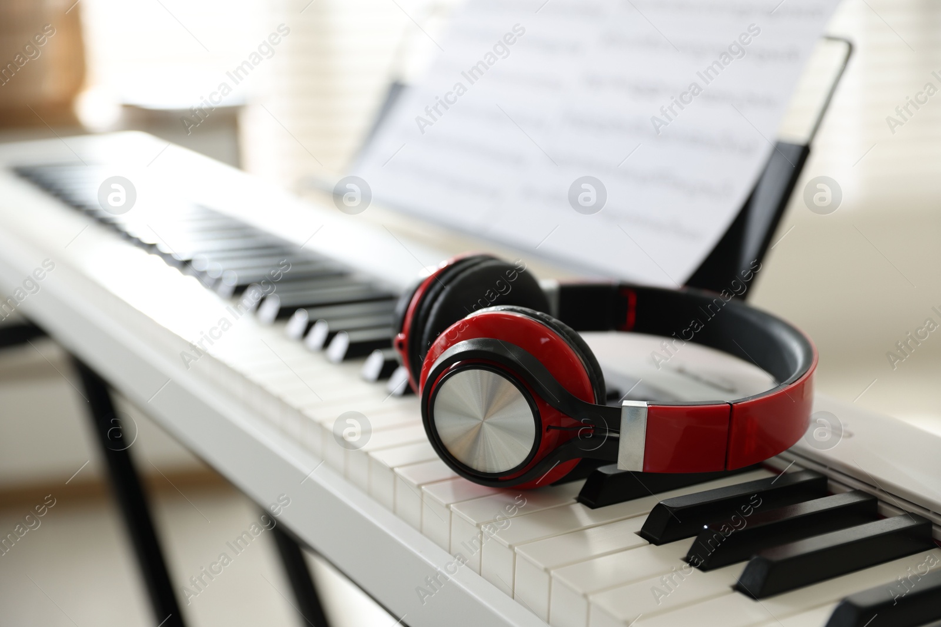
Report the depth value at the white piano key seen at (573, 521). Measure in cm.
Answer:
52.4 centimeters
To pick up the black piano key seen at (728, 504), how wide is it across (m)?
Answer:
0.011 meters
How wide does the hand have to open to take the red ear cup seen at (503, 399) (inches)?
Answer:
2.7 inches
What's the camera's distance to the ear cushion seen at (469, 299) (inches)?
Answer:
23.7 inches
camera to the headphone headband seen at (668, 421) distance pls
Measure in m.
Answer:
0.507 meters
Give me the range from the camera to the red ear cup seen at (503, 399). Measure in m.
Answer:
0.514 meters
